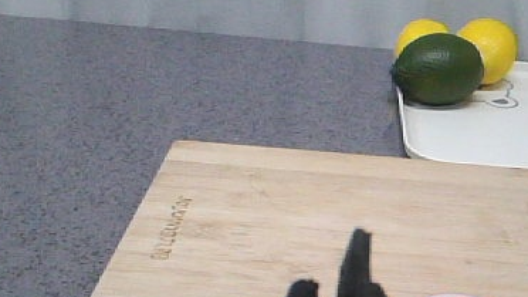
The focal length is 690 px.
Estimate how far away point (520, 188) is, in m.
0.505
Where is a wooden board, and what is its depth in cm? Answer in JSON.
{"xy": [236, 222], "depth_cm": 43.5}
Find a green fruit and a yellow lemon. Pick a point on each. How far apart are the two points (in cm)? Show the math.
Green fruit: pixel (437, 70), depth ~ 63.7 cm
Yellow lemon: pixel (491, 34), depth ~ 70.6 cm
Offset in the image plane ~ 7.8 cm
Depth offset = 70.6 - 63.7 = 6.9 cm
Distance = sqrt(offset in the image plane**2 + depth offset**2) = sqrt(7.8**2 + 6.9**2) = 10.4 cm
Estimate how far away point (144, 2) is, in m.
0.807
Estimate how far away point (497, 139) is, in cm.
61.6
